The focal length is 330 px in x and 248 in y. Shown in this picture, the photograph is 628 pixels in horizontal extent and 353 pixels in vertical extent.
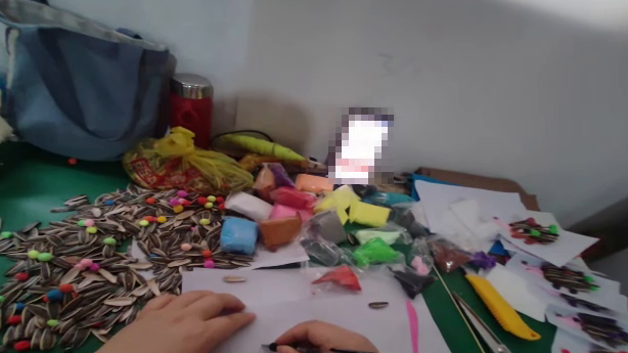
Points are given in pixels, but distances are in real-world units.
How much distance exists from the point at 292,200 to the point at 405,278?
207mm

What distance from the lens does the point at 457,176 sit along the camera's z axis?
68.1cm

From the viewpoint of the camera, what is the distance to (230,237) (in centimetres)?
39.8

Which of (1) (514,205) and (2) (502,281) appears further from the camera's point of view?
(1) (514,205)

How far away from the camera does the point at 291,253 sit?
16.24 inches

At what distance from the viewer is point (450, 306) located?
41.3 cm

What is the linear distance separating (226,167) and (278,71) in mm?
210

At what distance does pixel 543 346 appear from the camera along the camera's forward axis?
0.393 meters

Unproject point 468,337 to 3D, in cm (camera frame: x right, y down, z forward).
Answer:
(19.2, 26.5, 37.6)

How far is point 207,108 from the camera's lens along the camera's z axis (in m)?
0.518

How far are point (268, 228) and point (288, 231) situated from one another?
28mm

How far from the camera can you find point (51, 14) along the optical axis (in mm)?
434

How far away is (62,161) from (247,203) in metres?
0.307

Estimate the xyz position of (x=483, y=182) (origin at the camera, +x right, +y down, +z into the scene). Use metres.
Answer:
(0.341, 0.021, 0.681)

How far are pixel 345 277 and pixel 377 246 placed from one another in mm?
72

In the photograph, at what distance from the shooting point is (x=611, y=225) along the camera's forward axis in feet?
2.572

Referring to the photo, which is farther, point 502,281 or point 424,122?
point 424,122

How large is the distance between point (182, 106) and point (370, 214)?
1.140 ft

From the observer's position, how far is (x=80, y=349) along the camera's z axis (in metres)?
0.262

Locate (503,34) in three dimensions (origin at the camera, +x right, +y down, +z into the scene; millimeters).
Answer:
(244, -239, 482)
